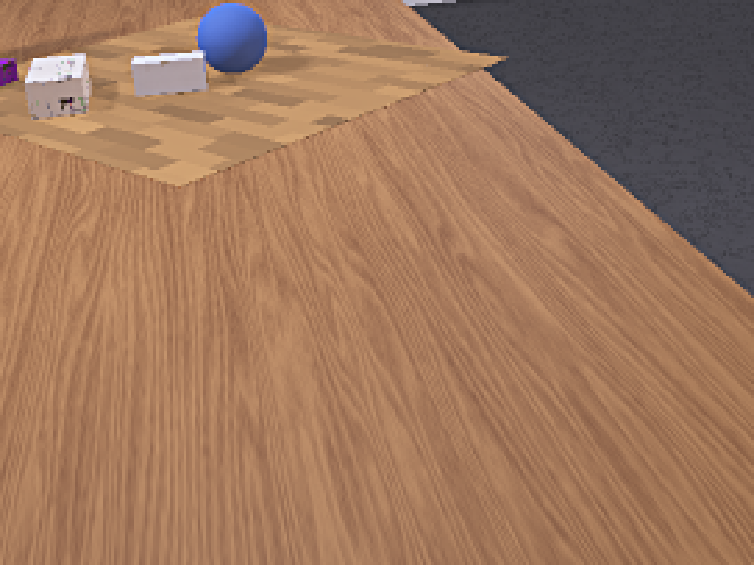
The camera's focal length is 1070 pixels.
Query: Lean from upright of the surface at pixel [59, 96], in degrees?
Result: 1
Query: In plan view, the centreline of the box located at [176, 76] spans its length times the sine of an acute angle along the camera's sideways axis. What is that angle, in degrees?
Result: 85
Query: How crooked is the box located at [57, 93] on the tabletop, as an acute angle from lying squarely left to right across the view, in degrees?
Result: 78
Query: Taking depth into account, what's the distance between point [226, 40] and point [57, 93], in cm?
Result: 16
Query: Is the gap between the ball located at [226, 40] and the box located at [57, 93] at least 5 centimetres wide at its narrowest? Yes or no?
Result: yes
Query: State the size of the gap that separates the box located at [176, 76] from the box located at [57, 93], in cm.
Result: 4
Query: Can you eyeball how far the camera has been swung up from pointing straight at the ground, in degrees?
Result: 64
